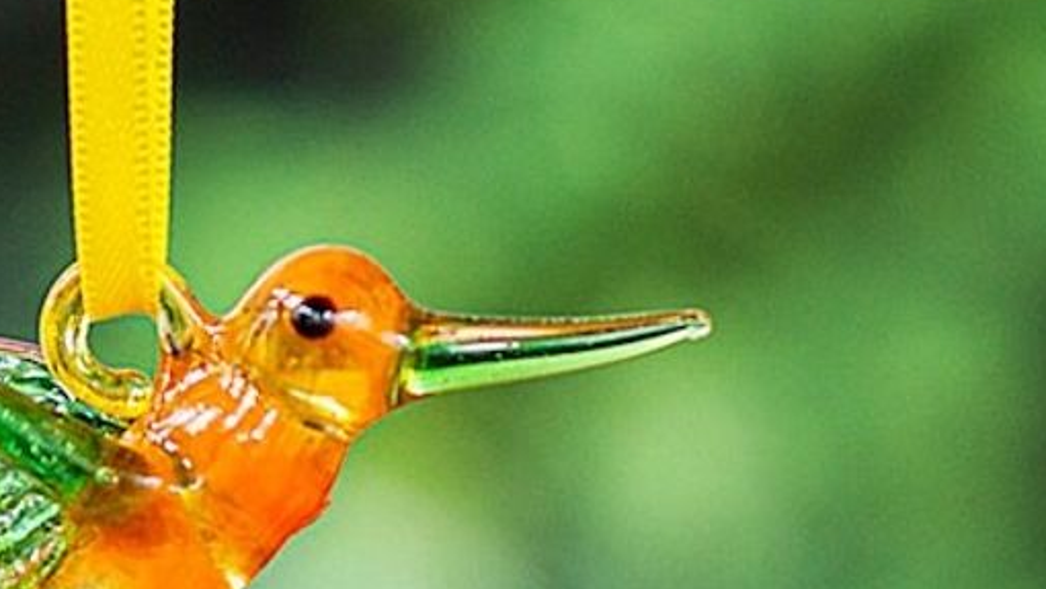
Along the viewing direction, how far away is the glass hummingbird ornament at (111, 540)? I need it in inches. Depth: 9.9 inches.
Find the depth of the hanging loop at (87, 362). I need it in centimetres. 26.6 centimetres, roughly.
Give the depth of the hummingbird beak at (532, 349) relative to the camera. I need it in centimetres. Somewhere near 24.6 centimetres.
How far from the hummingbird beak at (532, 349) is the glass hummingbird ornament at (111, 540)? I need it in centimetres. I get 2.5 centimetres.
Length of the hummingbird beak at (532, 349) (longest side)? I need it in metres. Estimated 0.017 metres.
